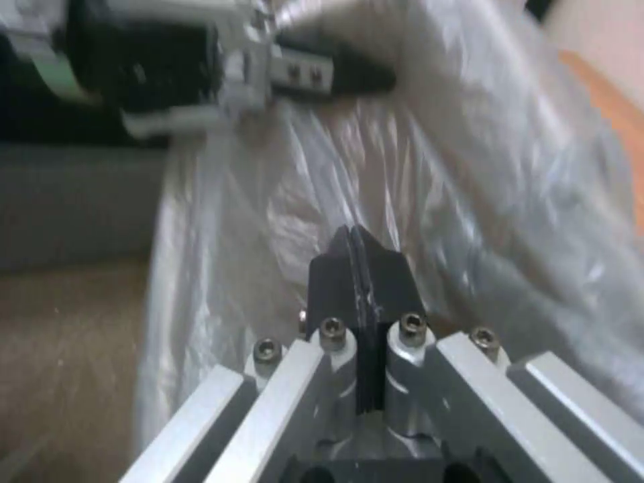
What is the depth value of the spot at (626, 41)? (in millimeters)
500
